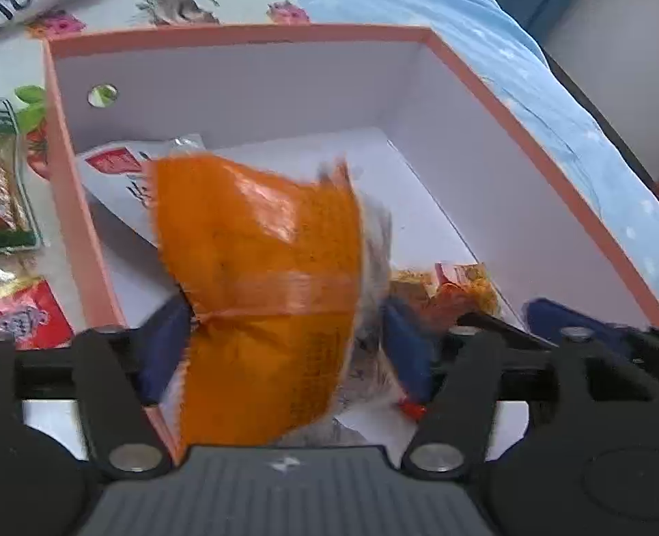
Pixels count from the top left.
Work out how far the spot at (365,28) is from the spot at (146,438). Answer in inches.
14 inches.
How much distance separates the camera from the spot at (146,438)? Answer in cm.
7 centimeters.
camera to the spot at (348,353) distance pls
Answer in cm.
14 centimeters.
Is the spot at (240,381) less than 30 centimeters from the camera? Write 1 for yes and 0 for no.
1
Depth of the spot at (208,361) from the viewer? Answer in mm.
139 millimeters.
